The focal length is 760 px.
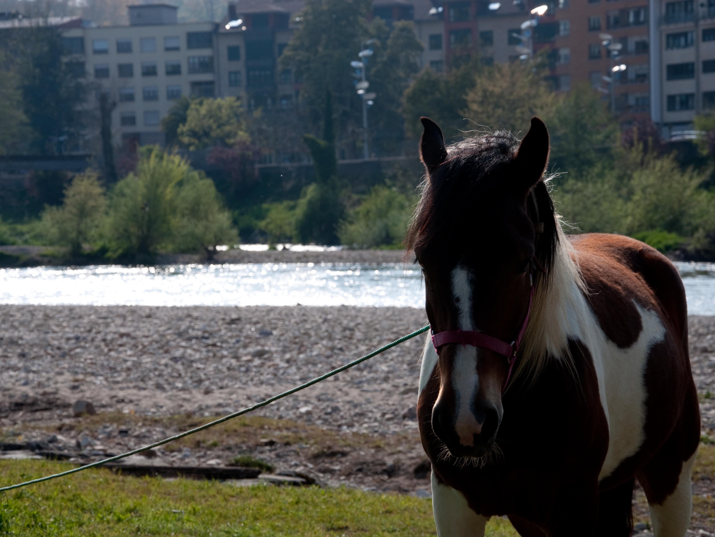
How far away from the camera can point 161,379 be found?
424 inches

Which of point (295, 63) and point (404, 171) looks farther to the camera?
point (295, 63)

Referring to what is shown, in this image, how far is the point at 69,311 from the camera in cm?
1854

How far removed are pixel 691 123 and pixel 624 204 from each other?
20.1m

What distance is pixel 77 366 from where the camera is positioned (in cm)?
1153

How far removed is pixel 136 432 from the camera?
7.51 m

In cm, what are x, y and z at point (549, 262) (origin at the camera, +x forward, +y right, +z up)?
(240, 60, 2)

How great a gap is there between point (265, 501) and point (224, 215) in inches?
1535

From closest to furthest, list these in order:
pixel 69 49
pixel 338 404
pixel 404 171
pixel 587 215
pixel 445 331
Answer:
pixel 445 331
pixel 338 404
pixel 587 215
pixel 404 171
pixel 69 49

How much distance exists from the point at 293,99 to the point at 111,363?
195ft

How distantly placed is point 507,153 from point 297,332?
1241 cm

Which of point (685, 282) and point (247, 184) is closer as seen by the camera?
point (685, 282)

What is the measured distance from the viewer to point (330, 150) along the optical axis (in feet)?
163

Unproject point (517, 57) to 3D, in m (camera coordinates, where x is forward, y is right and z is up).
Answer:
(61.57, 12.99, 17.10)

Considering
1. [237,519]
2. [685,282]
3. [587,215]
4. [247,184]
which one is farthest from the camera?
[247,184]

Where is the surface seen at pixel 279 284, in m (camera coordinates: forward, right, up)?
(29.29, -3.00, -0.60)

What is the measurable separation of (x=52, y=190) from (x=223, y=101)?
15961mm

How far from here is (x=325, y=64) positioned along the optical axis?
6048 cm

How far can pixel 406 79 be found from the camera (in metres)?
61.0

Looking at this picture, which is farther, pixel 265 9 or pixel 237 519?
pixel 265 9

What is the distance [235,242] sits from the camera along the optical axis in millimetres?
43810

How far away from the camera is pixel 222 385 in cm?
1045

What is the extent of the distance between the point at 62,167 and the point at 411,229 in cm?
6199
